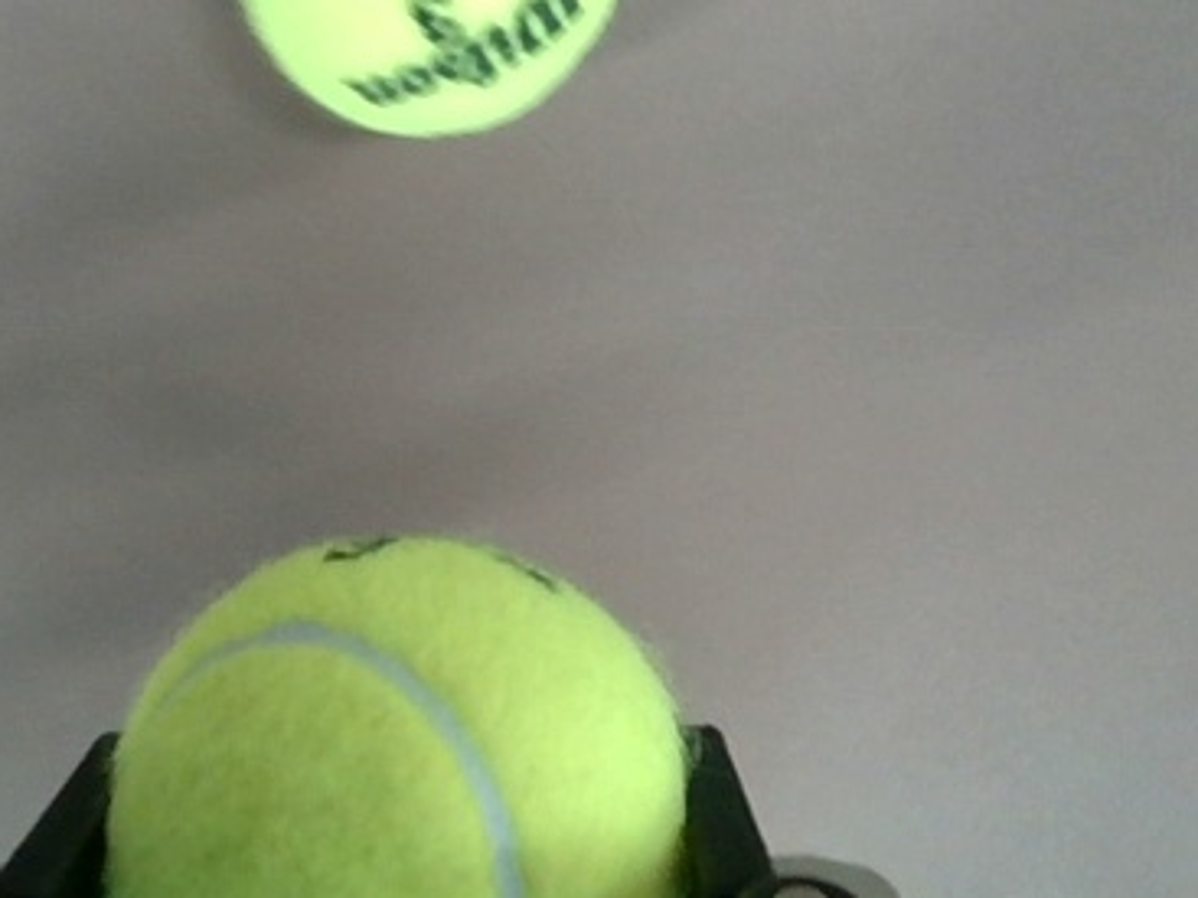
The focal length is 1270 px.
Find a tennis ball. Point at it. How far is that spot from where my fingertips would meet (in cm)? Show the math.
Where the fingertips would meet: pixel (407, 778), depth ≈ 16.4 cm
Tennis ball: pixel (399, 804), depth ≈ 11.1 cm
Forward = object depth - fingertip depth = 11.1 - 16.4 = -5.3 cm
Right of the fingertips ≈ 0.3 cm
Down from the fingertips ≈ -1.7 cm
Distance = sqrt(forward^2 + right^2 + down^2) = sqrt((-5.3)^2 + 0.3^2 + (-1.7)^2) = 5.6 cm
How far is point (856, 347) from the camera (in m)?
0.29
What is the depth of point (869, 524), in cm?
31.6
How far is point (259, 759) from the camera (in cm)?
11.5
